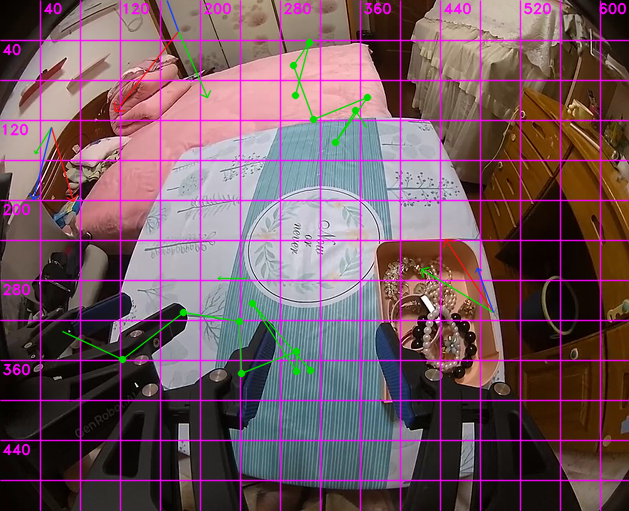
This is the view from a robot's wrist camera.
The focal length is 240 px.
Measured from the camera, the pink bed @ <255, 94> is 94.0 cm away.
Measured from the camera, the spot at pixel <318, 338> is 28.6 cm away.
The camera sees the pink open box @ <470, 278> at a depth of 27.3 cm.
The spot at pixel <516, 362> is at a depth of 69.7 cm.
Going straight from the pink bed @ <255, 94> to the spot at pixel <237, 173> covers 86.1 cm.
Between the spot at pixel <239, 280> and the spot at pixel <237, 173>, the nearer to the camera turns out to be the spot at pixel <239, 280>.
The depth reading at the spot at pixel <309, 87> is 86.5 cm.
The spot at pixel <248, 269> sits 34.3 cm from the camera.
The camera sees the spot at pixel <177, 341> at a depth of 30.9 cm.
